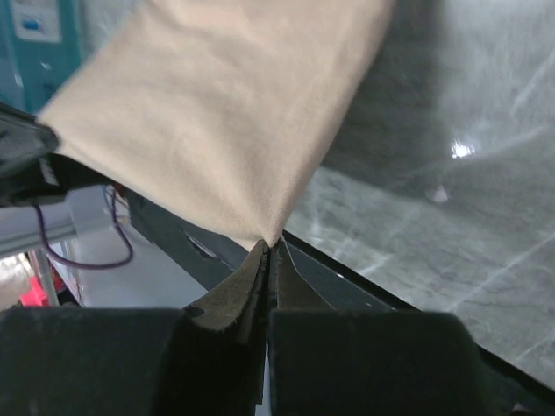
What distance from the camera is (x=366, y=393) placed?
29mm

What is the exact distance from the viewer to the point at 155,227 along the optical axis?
43.7cm

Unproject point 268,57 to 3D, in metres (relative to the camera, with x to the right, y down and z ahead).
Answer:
(-0.005, -0.090, 0.205)

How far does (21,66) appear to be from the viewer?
1.420 ft

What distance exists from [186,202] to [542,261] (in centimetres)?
17.4

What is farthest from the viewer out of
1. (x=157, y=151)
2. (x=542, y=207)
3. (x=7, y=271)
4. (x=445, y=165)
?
(x=7, y=271)

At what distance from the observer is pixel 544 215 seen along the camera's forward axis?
0.484 ft

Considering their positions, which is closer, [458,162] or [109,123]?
[458,162]

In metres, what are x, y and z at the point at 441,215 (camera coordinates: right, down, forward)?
(0.087, 0.004, 0.180)

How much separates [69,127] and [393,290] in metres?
0.244

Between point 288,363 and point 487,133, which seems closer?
point 288,363

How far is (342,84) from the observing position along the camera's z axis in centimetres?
17.2

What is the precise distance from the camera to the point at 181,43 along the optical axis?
248mm

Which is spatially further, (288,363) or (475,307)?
(475,307)

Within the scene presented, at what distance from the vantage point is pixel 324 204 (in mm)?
236

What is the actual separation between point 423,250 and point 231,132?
0.416 feet

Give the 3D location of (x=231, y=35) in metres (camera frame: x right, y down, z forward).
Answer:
(-0.030, -0.114, 0.225)

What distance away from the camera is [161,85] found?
0.235 meters

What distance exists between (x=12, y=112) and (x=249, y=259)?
0.251 meters

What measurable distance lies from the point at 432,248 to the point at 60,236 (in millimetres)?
788

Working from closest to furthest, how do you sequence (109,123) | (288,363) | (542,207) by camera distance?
(288,363) → (542,207) → (109,123)

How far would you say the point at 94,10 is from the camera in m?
0.405

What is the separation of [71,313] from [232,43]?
223 millimetres
